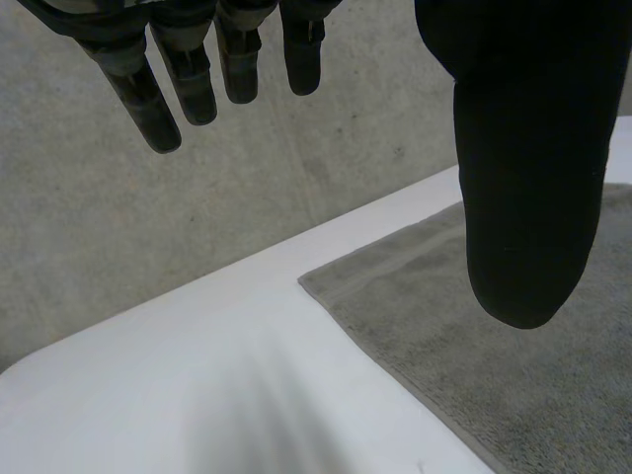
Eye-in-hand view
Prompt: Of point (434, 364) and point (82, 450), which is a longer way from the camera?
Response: That would be point (82, 450).

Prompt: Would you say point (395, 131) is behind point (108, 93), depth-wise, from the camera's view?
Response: yes

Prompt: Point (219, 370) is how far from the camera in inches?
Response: It's about 15.7 inches away.

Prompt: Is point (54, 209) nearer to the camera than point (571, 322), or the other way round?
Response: Point (571, 322) sits closer.

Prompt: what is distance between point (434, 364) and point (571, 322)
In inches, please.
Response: About 4.3 inches.

